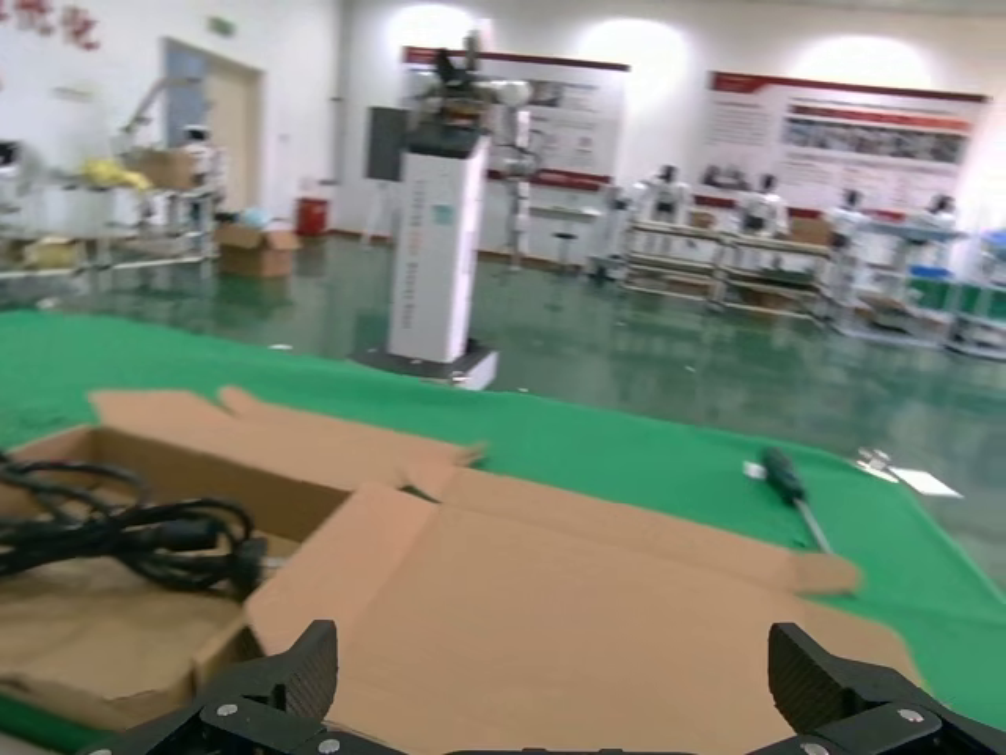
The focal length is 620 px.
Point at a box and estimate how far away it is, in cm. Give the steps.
Pixel: (253, 252)
Opposite edges: (220, 247), (293, 257)
Size in the image = sqrt((293 - 220)^2 + (257 - 247)^2) = 74 px
Physical size: about 60.6 cm
Distance from the camera = focal length * physical size / size in the image = 620 * 60.6 / 74 = 507.7 cm
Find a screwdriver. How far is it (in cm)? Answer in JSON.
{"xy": [780, 472], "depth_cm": 64.1}
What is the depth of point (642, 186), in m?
5.818
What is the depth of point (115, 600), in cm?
36.6
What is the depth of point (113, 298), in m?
4.054
